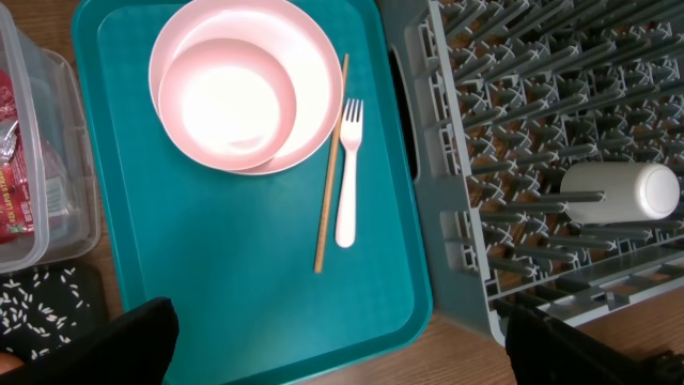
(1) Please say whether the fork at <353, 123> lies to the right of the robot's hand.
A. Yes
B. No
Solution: A.
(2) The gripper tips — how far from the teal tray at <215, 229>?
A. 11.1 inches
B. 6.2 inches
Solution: A.
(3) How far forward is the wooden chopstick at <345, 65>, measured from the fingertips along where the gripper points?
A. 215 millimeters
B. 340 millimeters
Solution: B.
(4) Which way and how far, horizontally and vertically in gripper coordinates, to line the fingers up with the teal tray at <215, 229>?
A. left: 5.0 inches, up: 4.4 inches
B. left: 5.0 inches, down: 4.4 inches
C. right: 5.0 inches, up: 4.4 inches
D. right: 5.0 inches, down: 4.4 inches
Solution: B.
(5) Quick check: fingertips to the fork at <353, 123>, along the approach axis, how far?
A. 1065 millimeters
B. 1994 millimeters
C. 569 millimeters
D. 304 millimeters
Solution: D.
